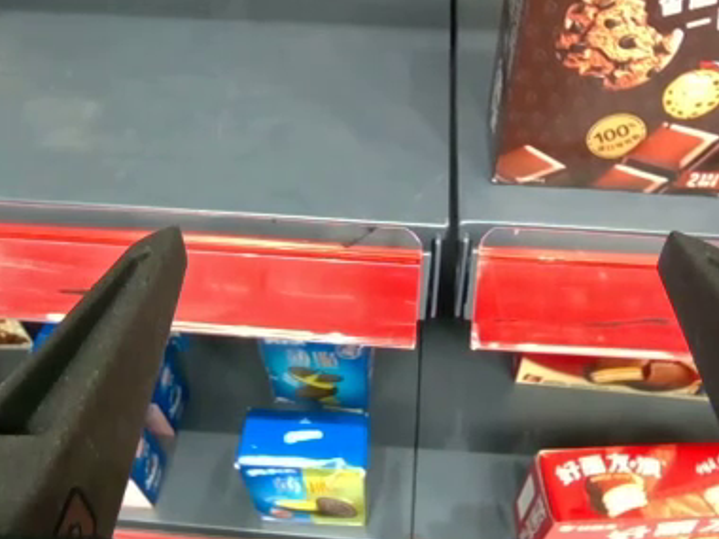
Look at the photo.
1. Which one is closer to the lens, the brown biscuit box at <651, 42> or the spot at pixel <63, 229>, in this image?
The brown biscuit box at <651, 42> is nearer.
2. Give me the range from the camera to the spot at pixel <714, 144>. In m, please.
Roughly 0.216 m.
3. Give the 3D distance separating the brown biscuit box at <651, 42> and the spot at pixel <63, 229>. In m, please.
Best guess: 0.219 m.
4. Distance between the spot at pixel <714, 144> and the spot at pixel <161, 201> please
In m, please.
Roughly 0.208 m.
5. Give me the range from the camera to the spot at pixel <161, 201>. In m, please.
0.245 m, roughly.
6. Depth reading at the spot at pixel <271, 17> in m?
About 0.325 m from the camera.
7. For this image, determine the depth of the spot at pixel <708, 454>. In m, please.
Somewhere near 0.479 m.
